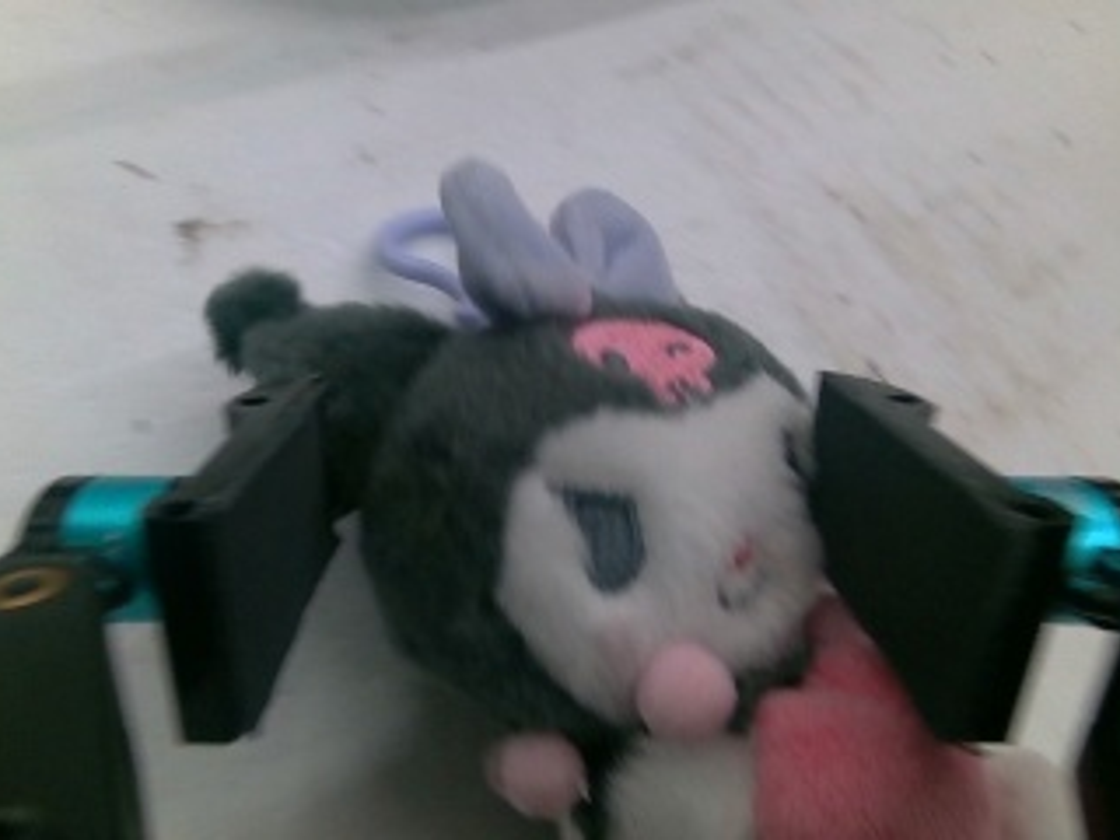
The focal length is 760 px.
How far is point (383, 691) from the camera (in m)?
0.12
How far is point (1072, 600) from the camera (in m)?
0.07
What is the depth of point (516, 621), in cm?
8.2
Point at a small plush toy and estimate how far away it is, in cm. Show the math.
Pixel: (568, 435)
Endpoints: (435, 674), (806, 448)
Apparent size = sqrt((806 - 435)^2 + (674 - 448)^2) = 434 px
Actual size ≈ 5.2 cm
Distance = focal length * actual size / apparent size = 760 * 5.2 / 434 = 9.1 cm
